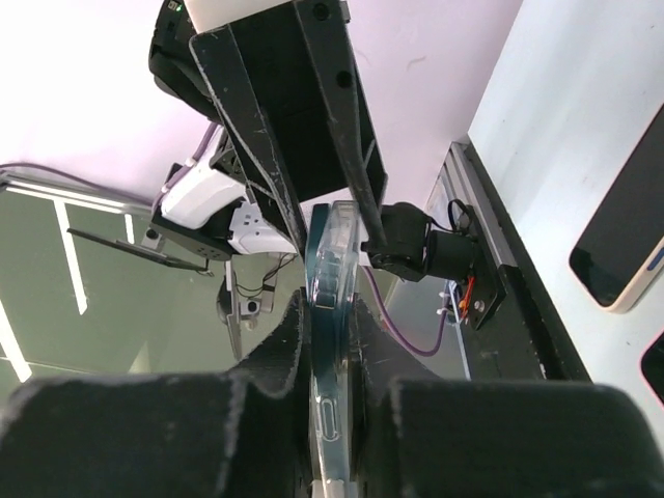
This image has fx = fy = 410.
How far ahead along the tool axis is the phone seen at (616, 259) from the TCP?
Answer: 0.094 meters
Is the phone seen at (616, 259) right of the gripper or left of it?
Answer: right
